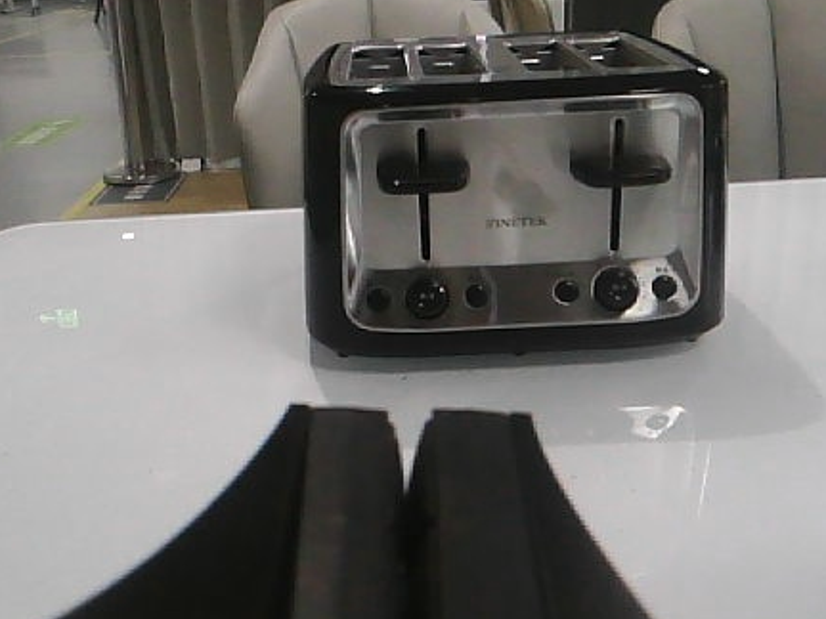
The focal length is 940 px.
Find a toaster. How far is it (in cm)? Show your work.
Location: (513, 192)
Edges: (304, 193), (725, 193)
Span in pixels = 725 - 304 = 421 px
Real span ≈ 25.5 cm
Distance = focal length · real span / span in pixels = 940 · 25.5 / 421 = 56.9 cm
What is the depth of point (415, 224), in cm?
56.6
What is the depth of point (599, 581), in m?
0.085
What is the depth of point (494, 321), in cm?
57.4
